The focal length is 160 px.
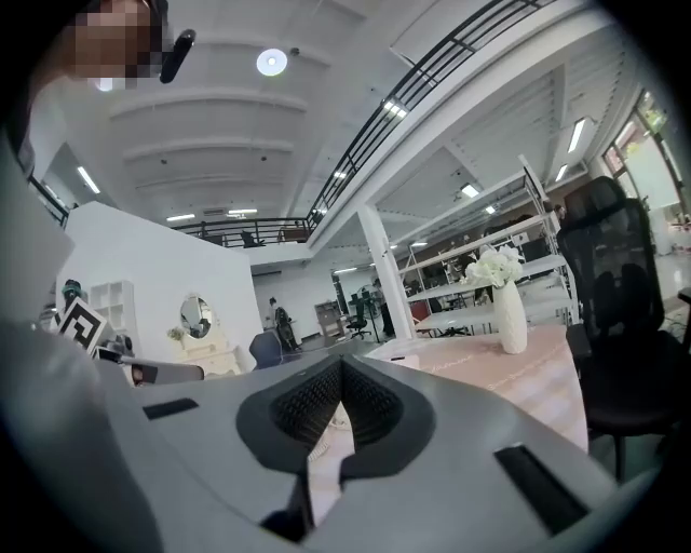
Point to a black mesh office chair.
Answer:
(621, 293)

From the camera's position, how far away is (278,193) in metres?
6.518

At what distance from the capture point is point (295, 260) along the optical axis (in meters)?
4.363

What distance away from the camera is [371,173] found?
7.034 feet

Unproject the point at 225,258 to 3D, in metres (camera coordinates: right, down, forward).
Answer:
(-1.798, -0.252, 2.161)

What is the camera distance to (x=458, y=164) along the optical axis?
6.802ft

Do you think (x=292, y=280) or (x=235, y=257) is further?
(x=292, y=280)

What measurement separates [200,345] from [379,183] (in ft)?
10.596

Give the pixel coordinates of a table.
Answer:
(540,379)

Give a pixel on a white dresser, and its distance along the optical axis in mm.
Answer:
(207, 355), 1440 mm

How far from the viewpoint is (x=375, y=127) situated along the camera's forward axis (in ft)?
6.934

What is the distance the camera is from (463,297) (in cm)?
331.8

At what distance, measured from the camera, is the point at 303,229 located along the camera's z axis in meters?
4.757

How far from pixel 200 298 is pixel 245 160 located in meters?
5.046

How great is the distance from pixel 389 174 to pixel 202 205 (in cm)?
768.7

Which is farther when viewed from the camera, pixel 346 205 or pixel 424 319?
pixel 346 205

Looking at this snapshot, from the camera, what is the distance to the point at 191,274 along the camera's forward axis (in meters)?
1.823

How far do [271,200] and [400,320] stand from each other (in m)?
7.381

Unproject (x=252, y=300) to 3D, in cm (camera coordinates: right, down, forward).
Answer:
(-134.8, 37.7, 221.3)

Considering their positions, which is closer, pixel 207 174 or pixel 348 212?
pixel 348 212
